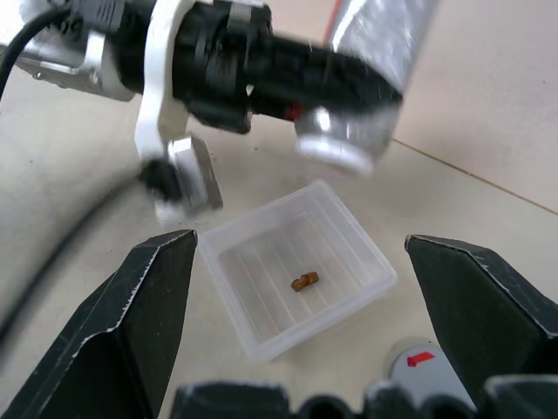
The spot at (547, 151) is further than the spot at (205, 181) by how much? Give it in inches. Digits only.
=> 5.4
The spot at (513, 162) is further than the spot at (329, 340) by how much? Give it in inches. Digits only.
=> 2.7
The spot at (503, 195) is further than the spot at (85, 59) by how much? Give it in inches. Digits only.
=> 4.9
